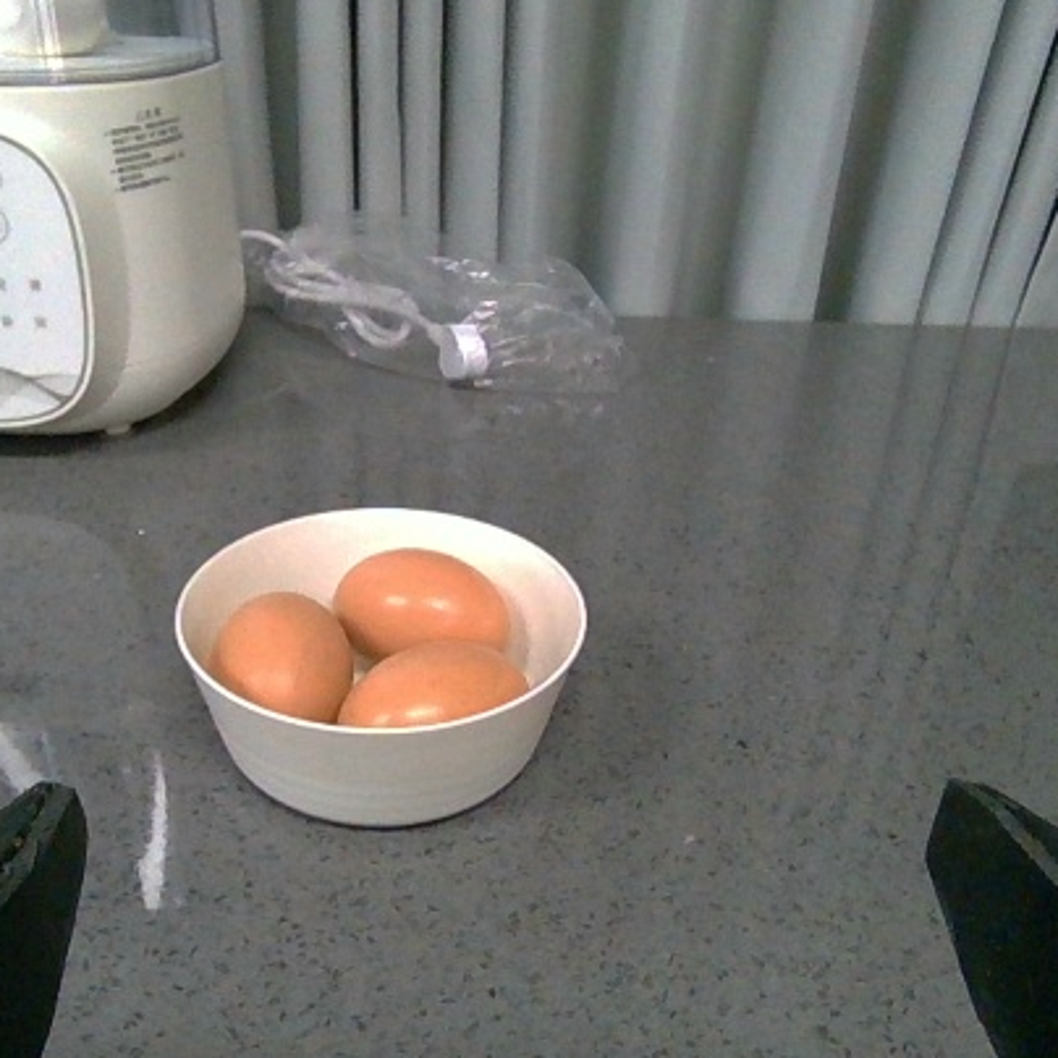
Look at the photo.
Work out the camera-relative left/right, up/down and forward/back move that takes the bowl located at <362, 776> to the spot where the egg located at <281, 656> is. 0.9 inches left / 1.1 inches up / 1.0 inches forward
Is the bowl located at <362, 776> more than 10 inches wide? no
